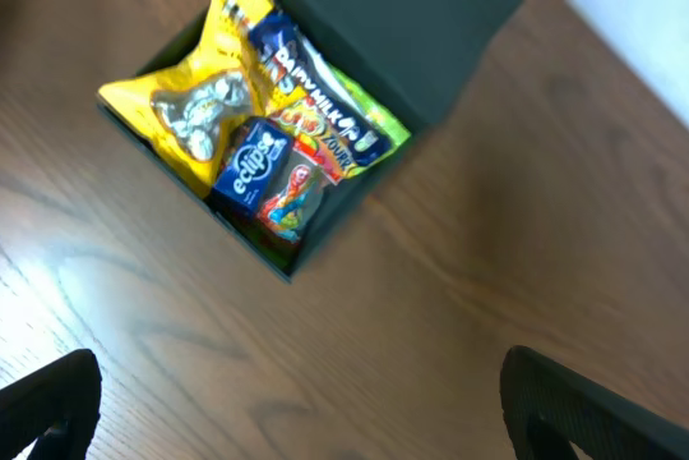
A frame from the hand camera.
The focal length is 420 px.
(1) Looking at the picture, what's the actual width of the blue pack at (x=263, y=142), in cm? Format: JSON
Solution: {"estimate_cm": 3.9}
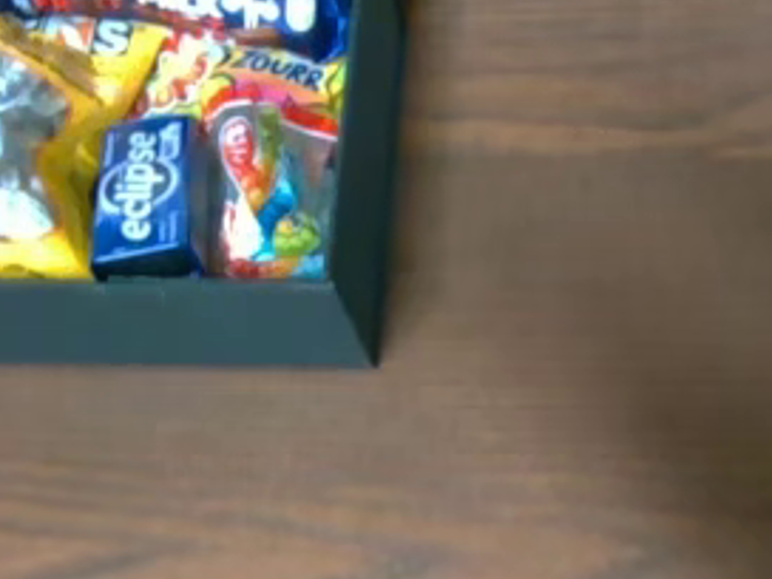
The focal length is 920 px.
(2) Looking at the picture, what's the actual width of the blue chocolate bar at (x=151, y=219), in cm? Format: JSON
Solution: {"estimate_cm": 4.0}
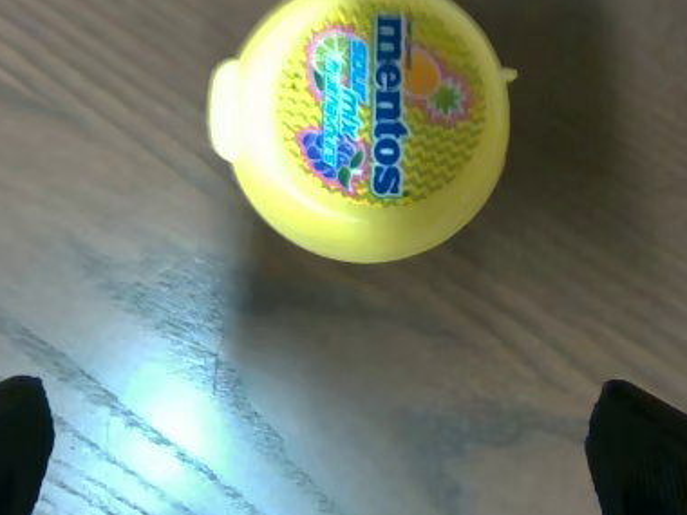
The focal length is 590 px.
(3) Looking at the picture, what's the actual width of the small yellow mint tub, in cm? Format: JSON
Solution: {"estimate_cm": 5.3}
